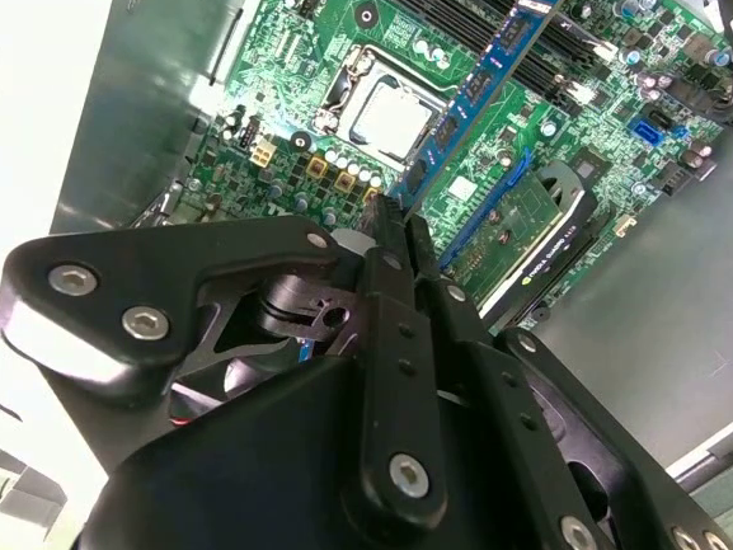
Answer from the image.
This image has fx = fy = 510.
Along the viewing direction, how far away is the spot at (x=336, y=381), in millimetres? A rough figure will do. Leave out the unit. 85
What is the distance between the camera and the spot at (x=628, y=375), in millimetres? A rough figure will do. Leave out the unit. 261
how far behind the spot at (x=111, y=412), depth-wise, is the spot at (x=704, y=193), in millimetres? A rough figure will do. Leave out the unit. 194
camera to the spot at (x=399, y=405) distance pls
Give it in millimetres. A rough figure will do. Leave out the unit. 76
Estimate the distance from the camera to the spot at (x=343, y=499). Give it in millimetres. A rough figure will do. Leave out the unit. 65
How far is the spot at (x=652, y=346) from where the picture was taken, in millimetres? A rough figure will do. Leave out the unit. 255
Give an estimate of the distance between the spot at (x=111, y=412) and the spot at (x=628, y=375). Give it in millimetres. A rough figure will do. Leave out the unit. 257
